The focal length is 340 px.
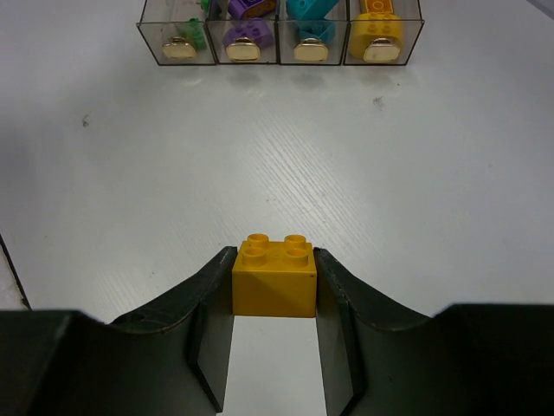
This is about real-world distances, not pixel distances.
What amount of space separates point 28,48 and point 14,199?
0.741 feet

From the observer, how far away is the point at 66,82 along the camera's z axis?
0.437 m

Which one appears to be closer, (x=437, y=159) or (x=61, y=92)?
(x=437, y=159)

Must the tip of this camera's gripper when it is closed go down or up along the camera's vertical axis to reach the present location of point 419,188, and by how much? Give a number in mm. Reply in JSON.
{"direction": "up", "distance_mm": 40}

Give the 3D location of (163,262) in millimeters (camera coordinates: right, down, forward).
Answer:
(-114, 57, 349)

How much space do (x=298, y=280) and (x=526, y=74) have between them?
441mm

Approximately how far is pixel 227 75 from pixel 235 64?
0.78 inches

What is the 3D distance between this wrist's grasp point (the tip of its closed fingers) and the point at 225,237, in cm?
21.2

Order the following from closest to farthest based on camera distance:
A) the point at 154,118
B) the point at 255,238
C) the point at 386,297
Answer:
the point at 386,297 → the point at 255,238 → the point at 154,118

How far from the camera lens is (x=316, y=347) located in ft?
1.028

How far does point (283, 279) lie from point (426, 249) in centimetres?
26.0

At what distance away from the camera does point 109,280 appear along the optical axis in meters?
0.346

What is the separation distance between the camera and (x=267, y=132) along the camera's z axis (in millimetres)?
394

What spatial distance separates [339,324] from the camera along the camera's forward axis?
8.1cm

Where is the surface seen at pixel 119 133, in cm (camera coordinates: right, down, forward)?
(-18.5, -8.7, 40.5)

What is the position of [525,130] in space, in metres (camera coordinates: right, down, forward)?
(0.280, -0.085, 0.376)

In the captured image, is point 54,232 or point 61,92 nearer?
point 54,232

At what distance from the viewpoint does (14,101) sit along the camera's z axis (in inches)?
16.99

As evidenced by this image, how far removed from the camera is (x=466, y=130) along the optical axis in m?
0.380

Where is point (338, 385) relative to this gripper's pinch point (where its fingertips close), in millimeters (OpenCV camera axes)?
(16, 24, -64)

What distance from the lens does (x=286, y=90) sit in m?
0.413

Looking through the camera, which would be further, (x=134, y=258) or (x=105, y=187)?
(x=105, y=187)

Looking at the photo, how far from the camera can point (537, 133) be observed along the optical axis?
37.4 centimetres

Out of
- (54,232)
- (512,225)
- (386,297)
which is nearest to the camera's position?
(386,297)

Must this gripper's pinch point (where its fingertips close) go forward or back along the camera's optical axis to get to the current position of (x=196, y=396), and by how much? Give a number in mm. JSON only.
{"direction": "back", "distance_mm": 69}

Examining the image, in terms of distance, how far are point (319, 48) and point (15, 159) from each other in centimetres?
38.0

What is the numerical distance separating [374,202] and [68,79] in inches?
16.29
